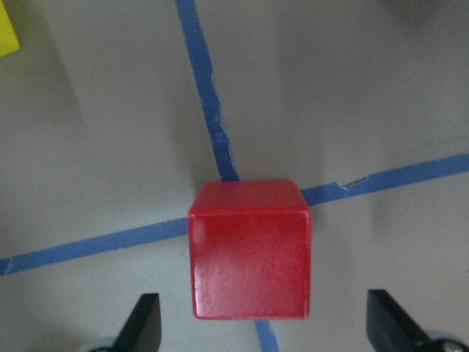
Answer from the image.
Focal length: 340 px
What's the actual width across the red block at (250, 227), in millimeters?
48 mm
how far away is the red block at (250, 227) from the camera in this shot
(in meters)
0.135 m
